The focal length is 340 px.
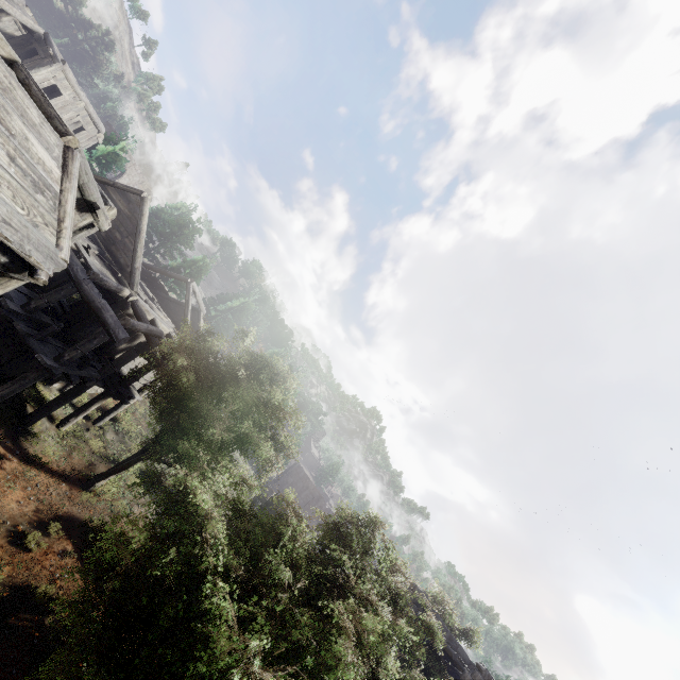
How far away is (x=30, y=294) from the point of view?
13.7 m

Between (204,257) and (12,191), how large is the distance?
33363mm

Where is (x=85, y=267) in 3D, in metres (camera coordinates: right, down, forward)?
(-11.64, -3.33, 15.55)

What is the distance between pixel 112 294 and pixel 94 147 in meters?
21.1

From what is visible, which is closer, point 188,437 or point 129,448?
point 188,437

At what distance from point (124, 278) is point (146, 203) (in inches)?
167

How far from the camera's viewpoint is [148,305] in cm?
1834

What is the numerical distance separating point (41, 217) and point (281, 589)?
8.84 m

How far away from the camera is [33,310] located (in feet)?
40.9

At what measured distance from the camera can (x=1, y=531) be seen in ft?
34.1

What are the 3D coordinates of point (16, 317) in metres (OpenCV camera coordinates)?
(-11.41, -0.81, 11.99)

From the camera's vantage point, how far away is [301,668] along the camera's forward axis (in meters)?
5.87

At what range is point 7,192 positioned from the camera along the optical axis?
5121 millimetres

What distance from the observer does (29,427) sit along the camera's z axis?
45.1 ft

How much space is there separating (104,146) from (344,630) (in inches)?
1368

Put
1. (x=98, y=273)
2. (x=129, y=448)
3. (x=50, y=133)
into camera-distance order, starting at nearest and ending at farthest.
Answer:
(x=50, y=133)
(x=98, y=273)
(x=129, y=448)

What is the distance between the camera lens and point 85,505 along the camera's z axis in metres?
13.4

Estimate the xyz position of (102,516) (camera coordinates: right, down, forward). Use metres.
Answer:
(-9.55, 7.12, 13.68)

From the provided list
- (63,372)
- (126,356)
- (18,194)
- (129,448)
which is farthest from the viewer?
(129,448)

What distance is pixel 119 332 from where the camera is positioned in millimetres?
12852

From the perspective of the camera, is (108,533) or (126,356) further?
(126,356)

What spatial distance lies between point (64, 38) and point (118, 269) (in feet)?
231

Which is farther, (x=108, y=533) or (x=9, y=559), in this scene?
(x=9, y=559)
